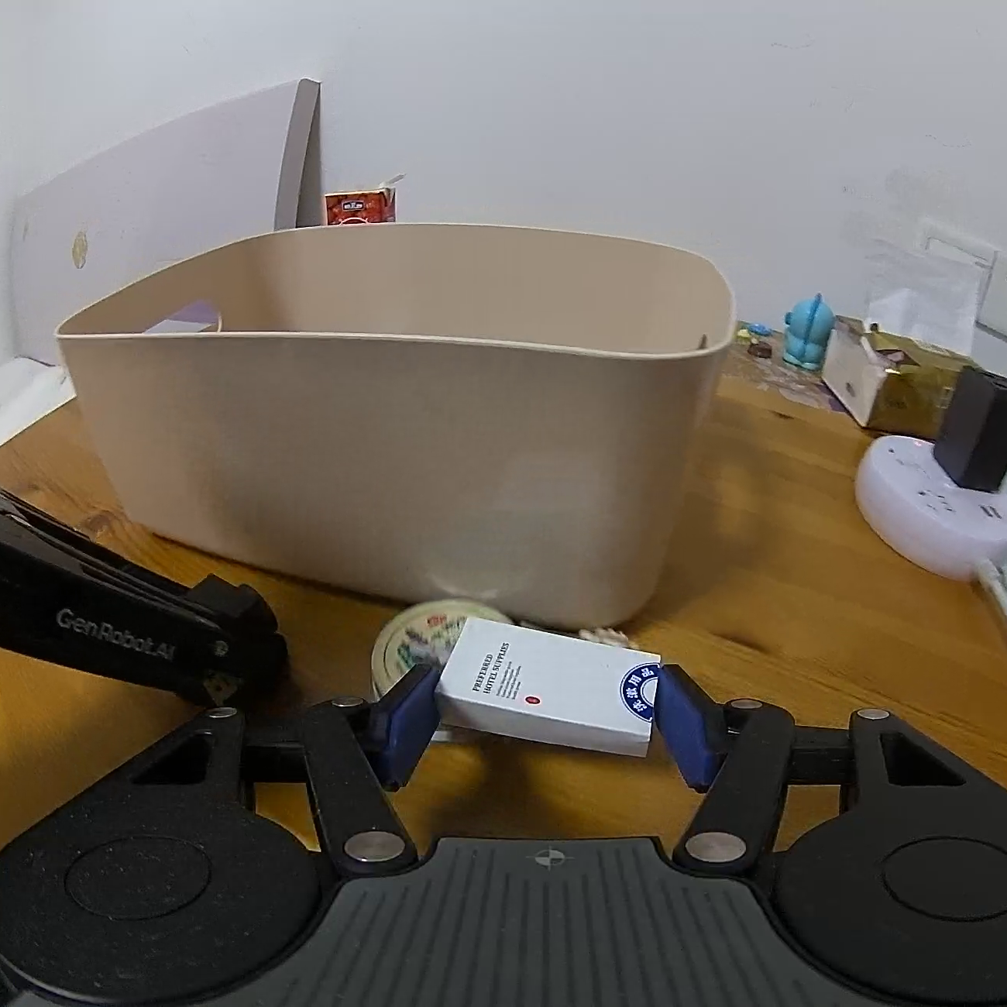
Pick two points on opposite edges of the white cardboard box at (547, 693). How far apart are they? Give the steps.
True size ≈ 2.7 cm
Opposite edges: (538, 741), (559, 635)
Apparent size = √((559 - 538)² + (741 - 635)²) = 108 px
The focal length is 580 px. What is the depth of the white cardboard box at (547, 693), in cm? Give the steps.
Depth = focal length · true size / apparent size = 580 · 2.7 / 108 = 14.5 cm
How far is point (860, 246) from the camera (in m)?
0.481
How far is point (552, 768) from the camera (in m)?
0.181
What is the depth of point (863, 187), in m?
0.443
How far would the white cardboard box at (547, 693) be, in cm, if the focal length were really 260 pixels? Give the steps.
Depth = focal length · true size / apparent size = 260 · 2.7 / 108 = 6.5 cm
